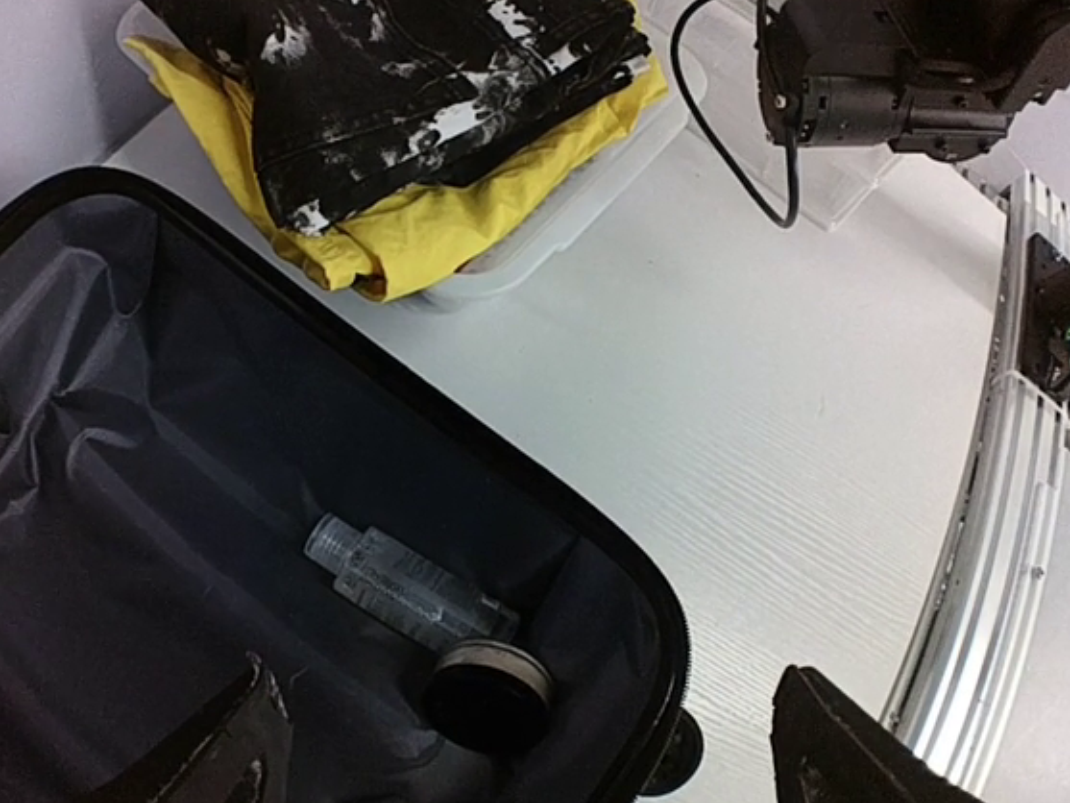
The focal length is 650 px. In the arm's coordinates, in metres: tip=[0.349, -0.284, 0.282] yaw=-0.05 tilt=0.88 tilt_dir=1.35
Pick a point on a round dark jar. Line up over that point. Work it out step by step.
Round dark jar: pixel (483, 684)
Going straight down, the gripper lands at: (443, 667)
Gap right in the picture ≈ 0.018 m
Gap up in the picture ≈ -0.007 m
Picture right, in the arm's axes = (cos(yaw), sin(yaw)) = (cos(-0.05), sin(-0.05)) = (0.999, -0.050)
Picture up, in the arm's axes = (-sin(yaw), cos(yaw)) = (0.050, 0.999)
Move = gap right × picture right + gap up × picture up = 0.018 × (0.999, -0.050) + (-0.007) × (0.050, 0.999) = (0.018, -0.008) m
New position = tip + move = (0.349, -0.284) + (0.018, -0.008) = (0.367, -0.292) m
Length of the move = √(0.018² + (-0.008)²) = 0.01970 m
Already lined up (within 0.02 m)? 0.01970 < 0.02, so yes
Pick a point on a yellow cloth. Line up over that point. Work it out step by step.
Yellow cloth: pixel (438, 233)
Going straight down, the gripper lands at: (443, 667)
Gap right in the picture ≈ -0.017 m
Gap up in the picture ≈ 0.191 m
Picture right, in the arm's axes = (cos(yaw), sin(yaw)) = (cos(-0.05), sin(-0.05)) = (0.999, -0.050)
Picture up, in the arm's axes = (-sin(yaw), cos(yaw)) = (0.050, 0.999)
Move = gap right × picture right + gap up × picture up = -0.017 × (0.999, -0.050) + 0.191 × (0.050, 0.999) = (-0.007, 0.192) m
New position = tip + move = (0.349, -0.284) + (-0.007, 0.192) = (0.342, -0.092) m
Length of the move = √((-0.007)² + 0.192²) = 0.192 m
Already lined up (within 0.02 m)? 0.192 ≥ 0.02, so no
